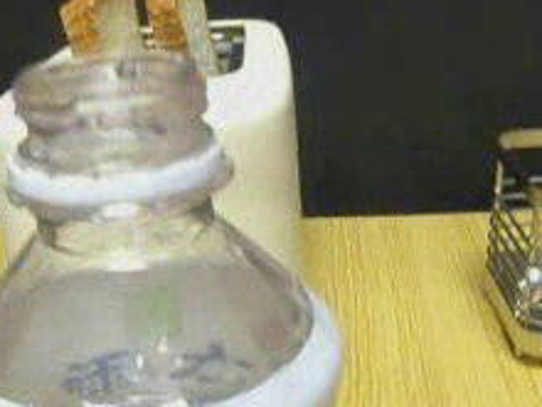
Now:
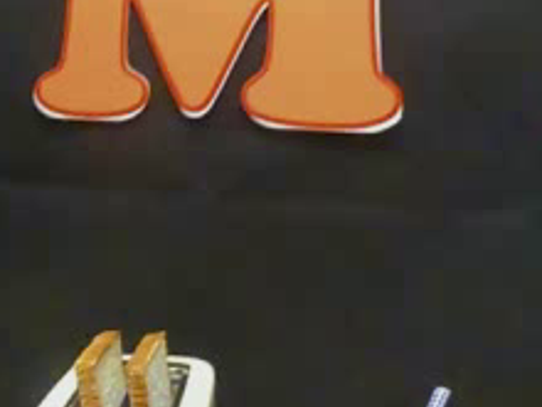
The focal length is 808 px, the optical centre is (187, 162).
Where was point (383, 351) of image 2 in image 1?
[514, 11]
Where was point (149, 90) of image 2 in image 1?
out of view
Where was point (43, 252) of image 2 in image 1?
out of view
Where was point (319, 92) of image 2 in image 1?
out of view
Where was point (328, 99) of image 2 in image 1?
out of view
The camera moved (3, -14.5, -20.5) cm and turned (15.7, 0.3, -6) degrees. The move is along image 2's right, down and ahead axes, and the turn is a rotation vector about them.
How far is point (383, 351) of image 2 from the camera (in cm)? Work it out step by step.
Same point in image 1: (514, 11)
Lens distortion: too large to triangulate
Depth by eye ≈ 69.7 cm
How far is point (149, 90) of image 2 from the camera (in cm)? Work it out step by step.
Same point in image 1: out of view, so can't triangulate
Depth by eye ≈ 73.9 cm
